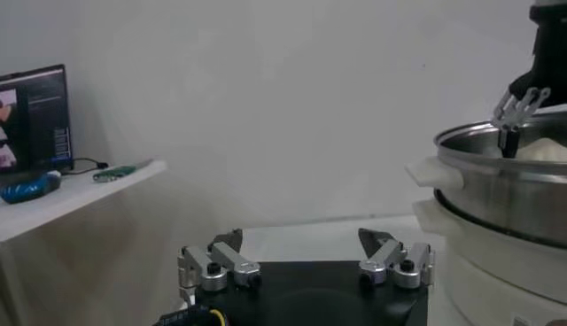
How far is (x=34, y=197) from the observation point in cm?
45.6

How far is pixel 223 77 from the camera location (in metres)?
0.682

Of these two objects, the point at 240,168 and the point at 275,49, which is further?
the point at 240,168

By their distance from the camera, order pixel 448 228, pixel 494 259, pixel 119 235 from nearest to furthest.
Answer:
pixel 494 259 → pixel 448 228 → pixel 119 235

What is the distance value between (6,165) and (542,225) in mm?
1056

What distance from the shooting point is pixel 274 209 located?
0.732 metres

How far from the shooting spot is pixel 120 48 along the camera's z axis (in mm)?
715

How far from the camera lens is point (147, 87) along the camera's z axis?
2.373 feet

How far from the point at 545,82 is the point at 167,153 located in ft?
2.424

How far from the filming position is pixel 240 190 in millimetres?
738

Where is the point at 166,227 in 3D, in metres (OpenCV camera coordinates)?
(-0.330, 0.170, 0.802)

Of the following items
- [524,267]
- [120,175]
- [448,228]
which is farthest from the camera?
[120,175]

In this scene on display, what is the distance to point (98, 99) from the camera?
75.7 cm

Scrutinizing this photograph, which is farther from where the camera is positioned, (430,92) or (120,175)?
(430,92)

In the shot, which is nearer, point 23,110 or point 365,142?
point 365,142

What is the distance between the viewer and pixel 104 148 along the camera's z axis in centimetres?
78.4

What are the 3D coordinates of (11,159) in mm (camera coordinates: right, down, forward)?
(-699, -17, 735)

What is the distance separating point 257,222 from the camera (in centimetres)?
74.7

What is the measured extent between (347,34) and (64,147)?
2.347 feet

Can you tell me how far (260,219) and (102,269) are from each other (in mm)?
542

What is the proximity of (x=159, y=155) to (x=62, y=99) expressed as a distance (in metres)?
0.263

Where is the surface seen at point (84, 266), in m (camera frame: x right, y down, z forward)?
(-0.622, 0.309, 0.888)

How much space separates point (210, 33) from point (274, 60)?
0.163 meters
